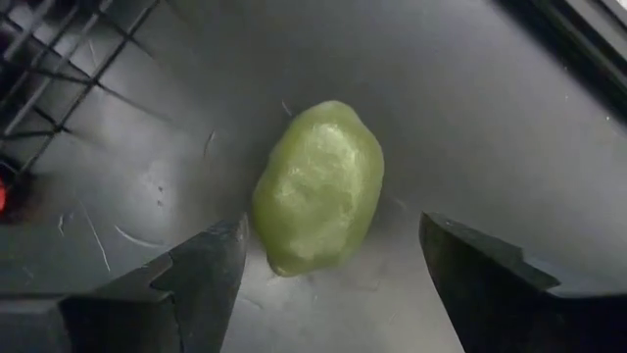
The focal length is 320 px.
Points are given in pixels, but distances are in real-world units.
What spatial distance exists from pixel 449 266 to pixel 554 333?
0.033 meters

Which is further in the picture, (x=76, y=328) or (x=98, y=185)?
(x=98, y=185)

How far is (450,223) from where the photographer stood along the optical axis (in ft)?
0.313

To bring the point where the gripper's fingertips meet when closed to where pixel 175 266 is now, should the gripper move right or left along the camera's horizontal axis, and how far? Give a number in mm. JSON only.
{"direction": "left", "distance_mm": 39}

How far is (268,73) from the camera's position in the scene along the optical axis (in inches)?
6.76

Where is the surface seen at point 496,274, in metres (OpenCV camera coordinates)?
(0.041, 0.022, 0.070)

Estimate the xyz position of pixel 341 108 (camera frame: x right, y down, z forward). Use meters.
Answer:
(0.013, -0.029, 0.140)

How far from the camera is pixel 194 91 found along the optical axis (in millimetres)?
168

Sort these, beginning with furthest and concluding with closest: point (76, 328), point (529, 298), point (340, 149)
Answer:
point (340, 149), point (529, 298), point (76, 328)

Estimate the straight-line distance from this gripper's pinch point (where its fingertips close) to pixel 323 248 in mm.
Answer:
25

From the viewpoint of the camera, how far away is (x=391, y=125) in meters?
0.179

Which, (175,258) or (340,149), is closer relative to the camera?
(175,258)

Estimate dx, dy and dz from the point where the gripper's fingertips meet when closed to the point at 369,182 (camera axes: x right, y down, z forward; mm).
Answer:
(14, -15, 27)

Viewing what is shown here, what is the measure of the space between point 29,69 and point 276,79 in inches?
4.82

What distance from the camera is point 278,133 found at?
0.565ft

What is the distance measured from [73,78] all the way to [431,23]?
0.194 meters

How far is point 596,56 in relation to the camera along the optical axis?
181 mm

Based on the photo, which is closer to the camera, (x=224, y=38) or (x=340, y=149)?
(x=340, y=149)

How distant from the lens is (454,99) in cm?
18.3

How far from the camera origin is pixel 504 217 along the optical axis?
0.187 metres

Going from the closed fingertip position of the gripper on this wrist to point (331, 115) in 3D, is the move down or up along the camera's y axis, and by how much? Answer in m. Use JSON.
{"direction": "up", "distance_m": 0.043}

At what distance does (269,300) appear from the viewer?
0.172 m

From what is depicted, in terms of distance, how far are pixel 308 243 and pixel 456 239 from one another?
61mm

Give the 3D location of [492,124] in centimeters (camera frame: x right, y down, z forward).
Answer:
(10.5, -2.9, 18.6)

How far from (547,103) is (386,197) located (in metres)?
0.114

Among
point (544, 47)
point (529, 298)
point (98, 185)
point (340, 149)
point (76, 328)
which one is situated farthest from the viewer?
point (544, 47)

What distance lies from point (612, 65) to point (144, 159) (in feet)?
0.867
